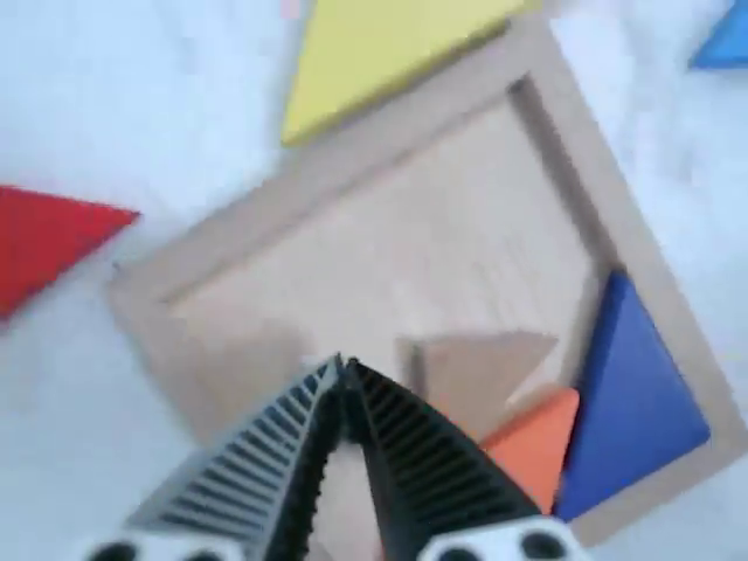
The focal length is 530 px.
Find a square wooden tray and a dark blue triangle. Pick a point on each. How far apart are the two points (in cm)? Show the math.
Square wooden tray: pixel (352, 177), depth ≈ 12.6 cm
Dark blue triangle: pixel (631, 397), depth ≈ 13.3 cm
Offset in the image plane ≈ 8.8 cm
Depth offset = 13.3 - 12.6 = 0.7 cm
Distance = √(offset in the image plane² + depth offset²) = √(8.8² + 0.7²) = 8.8 cm
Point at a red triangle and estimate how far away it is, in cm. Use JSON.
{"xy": [47, 239], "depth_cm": 12.3}
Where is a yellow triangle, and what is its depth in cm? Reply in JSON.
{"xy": [374, 47], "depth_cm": 12.3}
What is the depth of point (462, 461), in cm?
9.3
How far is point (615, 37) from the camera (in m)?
0.134
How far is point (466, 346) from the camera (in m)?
0.138
